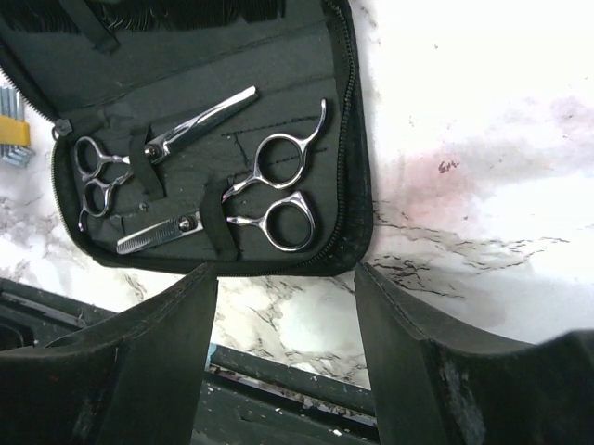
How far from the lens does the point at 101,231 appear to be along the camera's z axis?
0.795 feet

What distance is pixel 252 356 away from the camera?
21.7cm

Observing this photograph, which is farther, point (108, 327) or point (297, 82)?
point (297, 82)

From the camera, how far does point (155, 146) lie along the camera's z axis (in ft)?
0.653

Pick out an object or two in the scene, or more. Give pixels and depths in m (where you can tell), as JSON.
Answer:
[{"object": "case", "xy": [347, 139], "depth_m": 0.148}, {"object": "black comb", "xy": [200, 9]}]

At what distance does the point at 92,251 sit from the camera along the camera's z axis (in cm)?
24.7

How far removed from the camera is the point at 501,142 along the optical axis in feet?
0.422

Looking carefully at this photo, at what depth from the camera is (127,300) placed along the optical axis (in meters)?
0.255

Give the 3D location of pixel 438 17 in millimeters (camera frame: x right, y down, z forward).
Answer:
(50, -75, 131)

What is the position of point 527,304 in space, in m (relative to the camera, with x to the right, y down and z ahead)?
(0.085, 0.030, 0.135)

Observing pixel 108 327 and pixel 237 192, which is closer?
pixel 108 327

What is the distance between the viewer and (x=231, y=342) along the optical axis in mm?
212

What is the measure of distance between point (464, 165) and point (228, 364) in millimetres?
182

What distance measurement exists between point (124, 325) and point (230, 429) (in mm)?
182

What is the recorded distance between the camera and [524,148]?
0.126 m

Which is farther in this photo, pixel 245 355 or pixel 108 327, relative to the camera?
pixel 245 355

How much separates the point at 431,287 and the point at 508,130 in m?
0.067

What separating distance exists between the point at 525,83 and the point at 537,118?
0.012 metres
